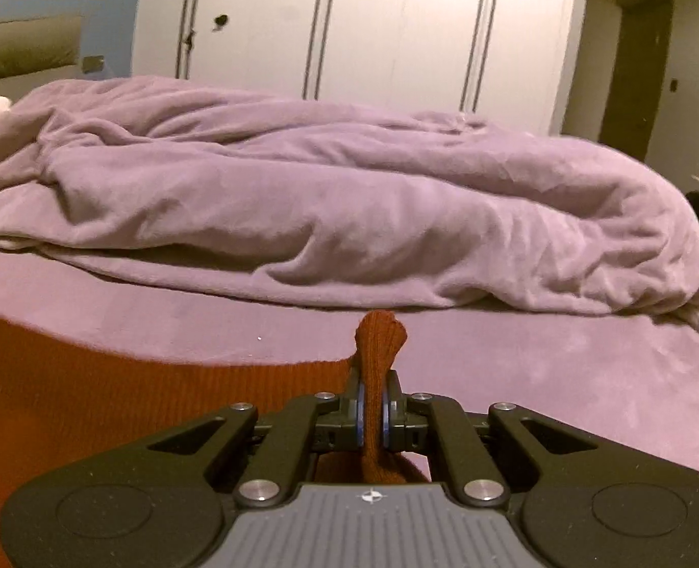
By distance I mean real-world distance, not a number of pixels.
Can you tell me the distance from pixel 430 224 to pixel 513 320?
128mm

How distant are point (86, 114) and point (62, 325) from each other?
46.1cm

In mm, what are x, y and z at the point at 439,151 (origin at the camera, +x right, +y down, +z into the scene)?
(115, -174, 465)

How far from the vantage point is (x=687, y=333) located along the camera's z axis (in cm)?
35.7

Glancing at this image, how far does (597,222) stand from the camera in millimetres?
424

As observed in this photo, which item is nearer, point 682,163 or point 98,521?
point 98,521

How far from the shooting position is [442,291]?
0.37 metres

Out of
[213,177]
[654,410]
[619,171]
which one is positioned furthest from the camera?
[619,171]

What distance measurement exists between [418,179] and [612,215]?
279 millimetres

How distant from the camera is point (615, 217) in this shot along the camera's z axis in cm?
41.2

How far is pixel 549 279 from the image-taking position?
0.37 metres

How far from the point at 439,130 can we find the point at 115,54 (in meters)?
2.07

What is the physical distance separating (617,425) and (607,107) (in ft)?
11.67

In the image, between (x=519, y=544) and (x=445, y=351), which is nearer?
(x=519, y=544)

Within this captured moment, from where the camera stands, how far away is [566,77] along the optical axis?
4.769 feet

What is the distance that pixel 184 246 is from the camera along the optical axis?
0.38m

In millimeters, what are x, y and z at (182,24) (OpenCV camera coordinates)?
(-977, -1469, 1641)

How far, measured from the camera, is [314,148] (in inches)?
19.52

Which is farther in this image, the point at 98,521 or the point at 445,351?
the point at 445,351

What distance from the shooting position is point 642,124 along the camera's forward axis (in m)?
2.06

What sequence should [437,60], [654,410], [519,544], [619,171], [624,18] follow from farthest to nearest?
[624,18]
[437,60]
[619,171]
[654,410]
[519,544]

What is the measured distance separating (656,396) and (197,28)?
236.4 centimetres

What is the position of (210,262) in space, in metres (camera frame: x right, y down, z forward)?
(-0.144, -0.023, 0.376)
